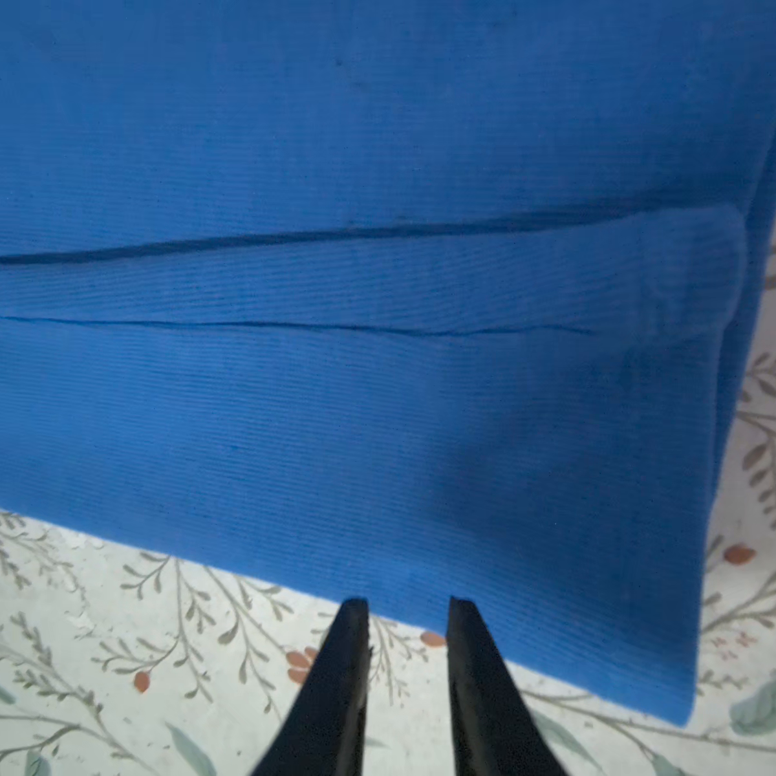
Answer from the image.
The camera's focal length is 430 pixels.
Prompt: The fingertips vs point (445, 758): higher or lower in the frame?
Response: Higher

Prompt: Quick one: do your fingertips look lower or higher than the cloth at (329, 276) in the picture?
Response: Lower

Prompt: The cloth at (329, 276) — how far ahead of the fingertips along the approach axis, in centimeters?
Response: Approximately 4.4 cm

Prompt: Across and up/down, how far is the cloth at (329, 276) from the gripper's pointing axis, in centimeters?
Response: 1.8 cm left and 6.0 cm up

